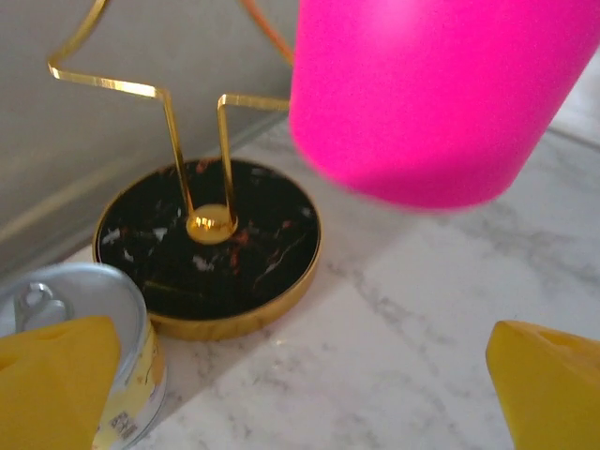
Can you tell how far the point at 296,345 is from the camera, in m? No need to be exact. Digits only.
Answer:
0.22
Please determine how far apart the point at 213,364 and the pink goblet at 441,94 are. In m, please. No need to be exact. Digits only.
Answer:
0.18
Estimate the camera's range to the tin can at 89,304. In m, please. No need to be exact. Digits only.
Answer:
0.16
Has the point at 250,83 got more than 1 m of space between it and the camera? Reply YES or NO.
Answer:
NO
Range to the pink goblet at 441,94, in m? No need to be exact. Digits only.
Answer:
0.09
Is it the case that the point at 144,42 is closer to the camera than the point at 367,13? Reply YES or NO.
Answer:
NO
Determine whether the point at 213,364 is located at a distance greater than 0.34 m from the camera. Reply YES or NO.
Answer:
NO
